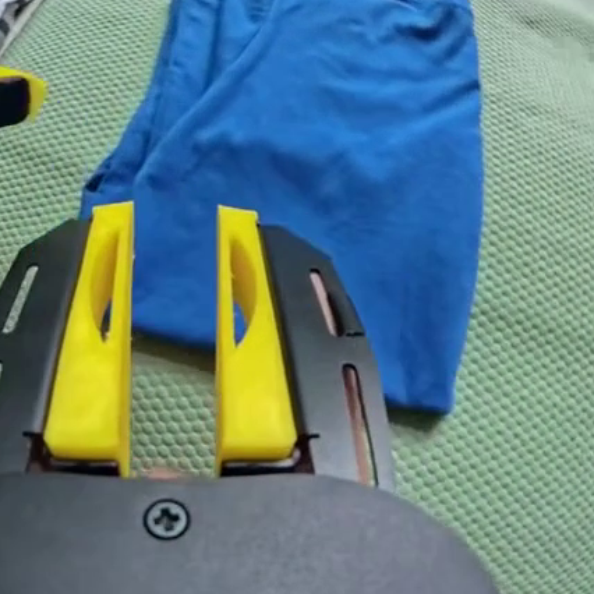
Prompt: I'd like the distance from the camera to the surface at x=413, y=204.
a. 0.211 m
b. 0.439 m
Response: a.

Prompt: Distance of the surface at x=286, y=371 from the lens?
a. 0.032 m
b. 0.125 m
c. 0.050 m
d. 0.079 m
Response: d.

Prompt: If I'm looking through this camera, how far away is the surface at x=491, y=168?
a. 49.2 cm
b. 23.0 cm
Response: b.

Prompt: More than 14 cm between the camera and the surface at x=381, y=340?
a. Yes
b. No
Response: a.

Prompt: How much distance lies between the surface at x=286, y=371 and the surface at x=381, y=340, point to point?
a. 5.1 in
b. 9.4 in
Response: a.

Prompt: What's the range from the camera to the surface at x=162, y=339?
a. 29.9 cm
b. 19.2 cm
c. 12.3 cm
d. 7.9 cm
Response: b.

